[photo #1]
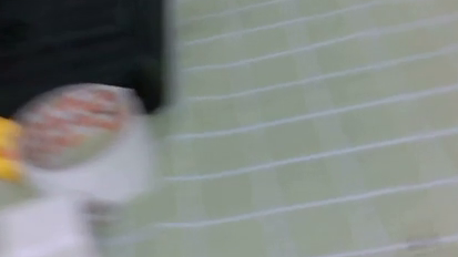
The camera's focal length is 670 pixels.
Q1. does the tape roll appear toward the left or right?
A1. left

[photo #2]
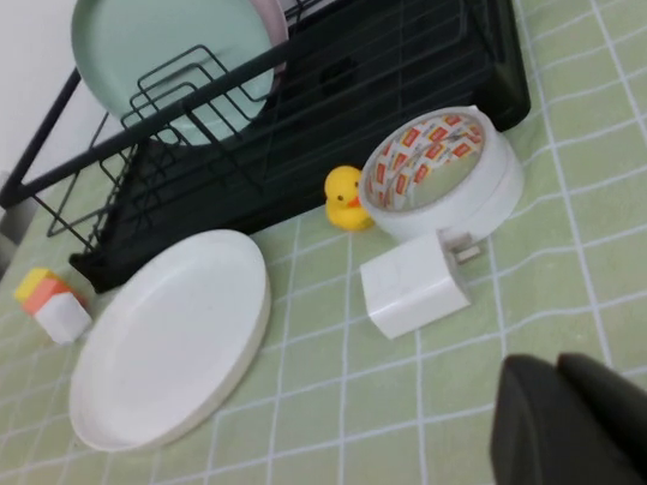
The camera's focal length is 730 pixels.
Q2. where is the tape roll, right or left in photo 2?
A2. right

